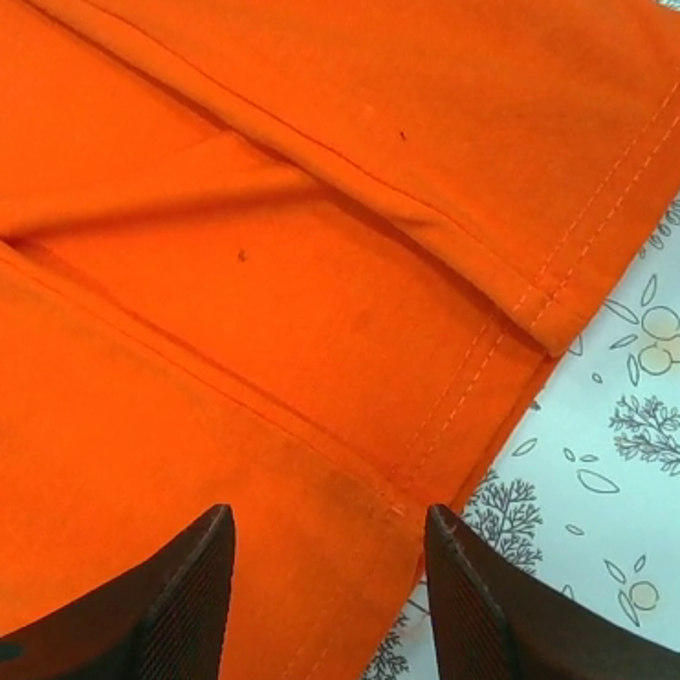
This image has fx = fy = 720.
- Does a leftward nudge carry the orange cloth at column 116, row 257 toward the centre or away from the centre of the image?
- away from the centre
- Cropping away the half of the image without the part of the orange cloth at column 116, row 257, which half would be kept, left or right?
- left
